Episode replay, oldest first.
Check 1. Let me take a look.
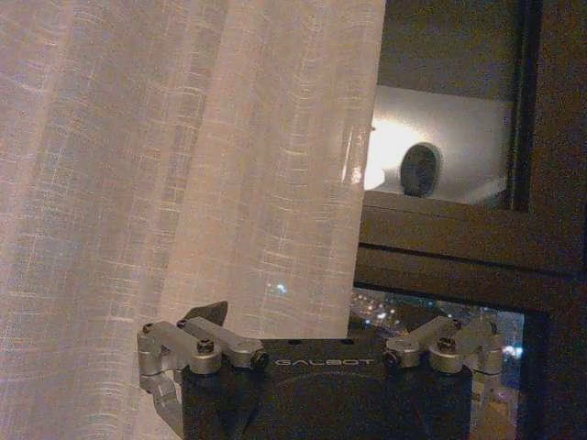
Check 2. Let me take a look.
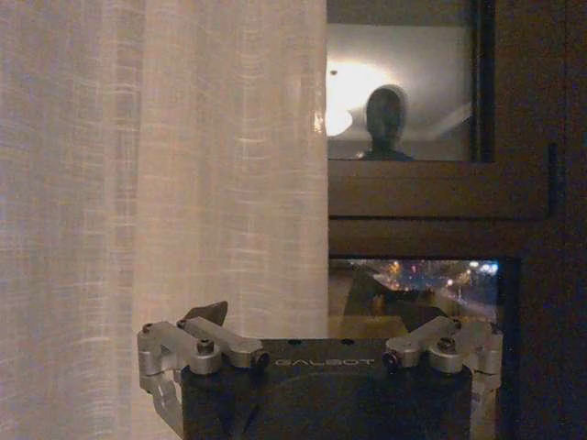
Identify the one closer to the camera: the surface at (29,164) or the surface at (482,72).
the surface at (29,164)
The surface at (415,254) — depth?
around 0.490 m
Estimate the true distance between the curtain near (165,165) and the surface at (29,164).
around 0.124 m
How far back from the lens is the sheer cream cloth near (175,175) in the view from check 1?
around 0.350 m
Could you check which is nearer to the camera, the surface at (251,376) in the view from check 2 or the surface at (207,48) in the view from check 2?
the surface at (251,376) in the view from check 2
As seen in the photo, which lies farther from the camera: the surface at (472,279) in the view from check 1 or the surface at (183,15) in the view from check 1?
the surface at (472,279) in the view from check 1
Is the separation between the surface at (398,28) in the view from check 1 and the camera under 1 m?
yes
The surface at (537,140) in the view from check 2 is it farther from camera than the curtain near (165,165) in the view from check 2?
yes
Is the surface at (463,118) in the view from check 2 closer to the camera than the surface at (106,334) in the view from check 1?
no
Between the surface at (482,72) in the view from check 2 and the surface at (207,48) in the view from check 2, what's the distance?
around 0.383 m
